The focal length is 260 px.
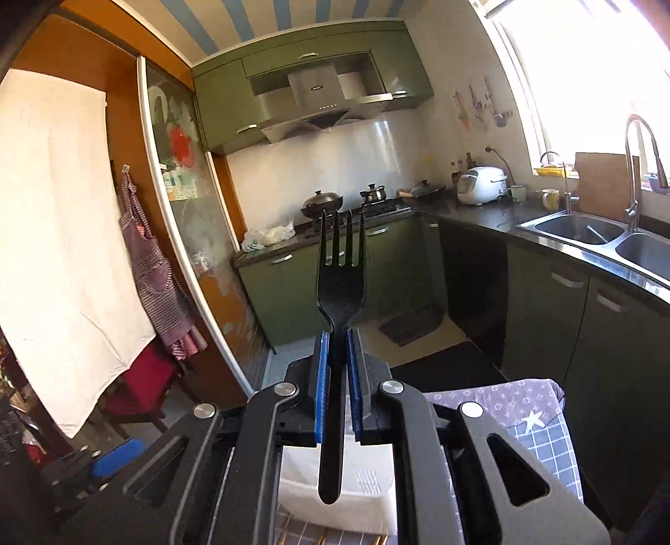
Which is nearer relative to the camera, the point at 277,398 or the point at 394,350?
the point at 277,398

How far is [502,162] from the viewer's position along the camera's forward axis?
4.071 ft

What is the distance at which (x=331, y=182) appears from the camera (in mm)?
2047

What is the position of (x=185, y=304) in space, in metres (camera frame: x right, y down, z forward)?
(-0.735, 0.139, 1.136)

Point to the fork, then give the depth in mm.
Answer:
(340,289), 130 mm

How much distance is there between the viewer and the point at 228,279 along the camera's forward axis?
1.555 m

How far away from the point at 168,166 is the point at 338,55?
1.422 m

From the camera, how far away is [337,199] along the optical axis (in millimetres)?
1762

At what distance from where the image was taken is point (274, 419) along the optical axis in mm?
67

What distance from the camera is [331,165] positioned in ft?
6.579

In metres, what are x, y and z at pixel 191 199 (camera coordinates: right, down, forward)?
(-0.812, -0.440, 1.275)

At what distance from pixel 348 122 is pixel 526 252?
1.783m

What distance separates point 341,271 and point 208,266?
1.379 m

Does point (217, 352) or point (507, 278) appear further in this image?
point (217, 352)

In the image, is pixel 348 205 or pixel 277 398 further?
pixel 348 205

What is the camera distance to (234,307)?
5.009 feet

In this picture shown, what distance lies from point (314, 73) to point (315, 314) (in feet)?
5.982

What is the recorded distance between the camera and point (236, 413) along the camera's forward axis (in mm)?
73
